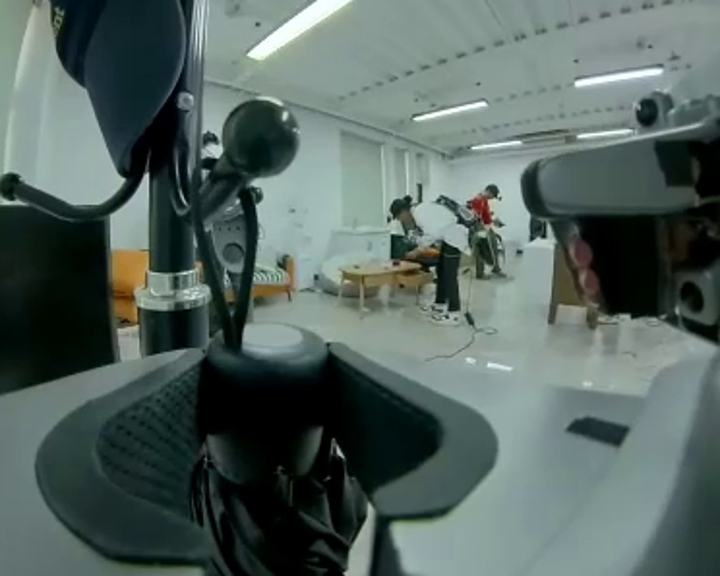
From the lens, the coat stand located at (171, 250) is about 6.2 in away.
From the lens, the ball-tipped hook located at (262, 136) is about 2.5 in away.
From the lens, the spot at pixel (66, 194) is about 61.3 in away.
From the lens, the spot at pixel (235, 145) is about 2.8 in away.
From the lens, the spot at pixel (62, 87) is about 48.5 in away.
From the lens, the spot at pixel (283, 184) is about 132.9 in away.
